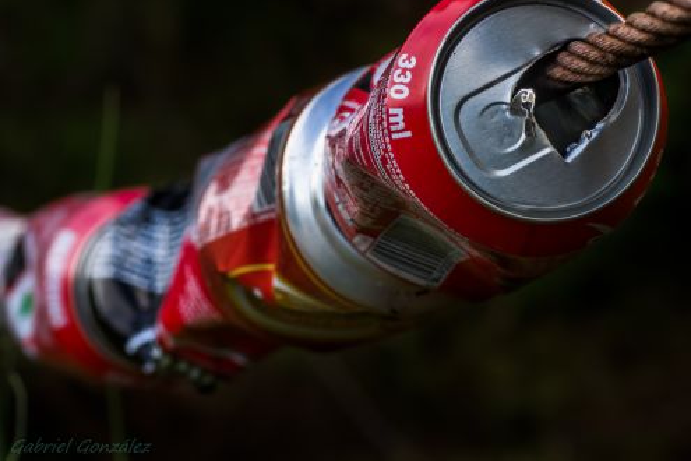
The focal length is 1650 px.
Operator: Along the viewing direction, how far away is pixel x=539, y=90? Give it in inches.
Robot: 14.6 inches
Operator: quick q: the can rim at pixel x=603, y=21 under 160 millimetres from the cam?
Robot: no
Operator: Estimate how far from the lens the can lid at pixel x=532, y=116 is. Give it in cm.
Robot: 36.5 centimetres
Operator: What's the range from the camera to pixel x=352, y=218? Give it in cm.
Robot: 40.0 centimetres
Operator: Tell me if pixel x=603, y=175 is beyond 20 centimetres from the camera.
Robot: yes
